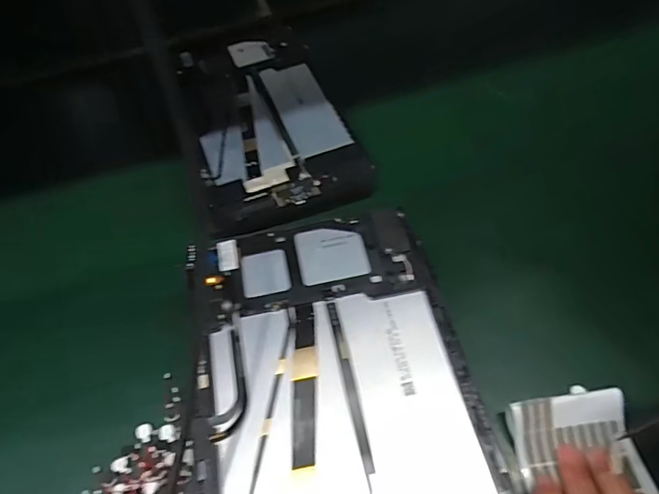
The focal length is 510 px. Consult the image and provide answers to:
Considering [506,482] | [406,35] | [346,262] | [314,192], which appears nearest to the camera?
[506,482]

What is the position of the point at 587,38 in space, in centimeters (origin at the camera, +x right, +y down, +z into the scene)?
(27.1, -22.0, 56.3)

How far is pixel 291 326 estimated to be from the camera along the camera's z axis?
0.304m

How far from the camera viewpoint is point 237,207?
432 millimetres

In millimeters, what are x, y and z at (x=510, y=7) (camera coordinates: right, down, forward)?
(210, -280, 615)

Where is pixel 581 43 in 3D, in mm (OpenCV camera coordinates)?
(267, -217, 569)

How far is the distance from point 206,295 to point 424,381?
14.0 cm

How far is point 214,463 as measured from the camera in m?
0.264

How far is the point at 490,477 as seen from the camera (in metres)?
0.255

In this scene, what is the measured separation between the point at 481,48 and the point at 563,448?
494 millimetres

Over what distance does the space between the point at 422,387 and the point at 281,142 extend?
0.272m

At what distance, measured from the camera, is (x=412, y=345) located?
0.964ft

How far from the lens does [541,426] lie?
0.335 meters

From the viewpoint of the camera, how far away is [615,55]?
0.538 meters

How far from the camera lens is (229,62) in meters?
0.552

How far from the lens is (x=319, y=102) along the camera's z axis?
1.658ft

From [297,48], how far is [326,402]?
0.401 metres

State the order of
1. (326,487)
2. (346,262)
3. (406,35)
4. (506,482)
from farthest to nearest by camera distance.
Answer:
(406,35)
(346,262)
(506,482)
(326,487)

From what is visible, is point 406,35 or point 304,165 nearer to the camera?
point 304,165

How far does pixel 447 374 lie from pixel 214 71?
408 mm

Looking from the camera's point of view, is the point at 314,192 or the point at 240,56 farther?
the point at 240,56

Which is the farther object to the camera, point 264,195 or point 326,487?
point 264,195

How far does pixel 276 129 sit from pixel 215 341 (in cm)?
24.3
